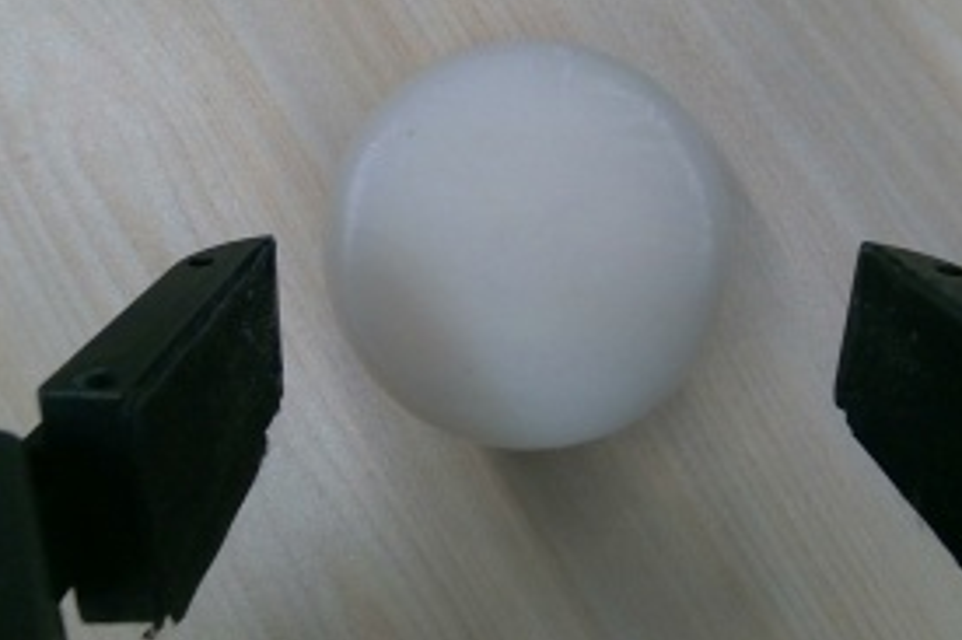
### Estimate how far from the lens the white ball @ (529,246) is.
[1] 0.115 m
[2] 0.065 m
[1]

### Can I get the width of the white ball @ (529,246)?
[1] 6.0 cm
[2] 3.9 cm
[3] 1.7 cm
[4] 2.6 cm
[1]

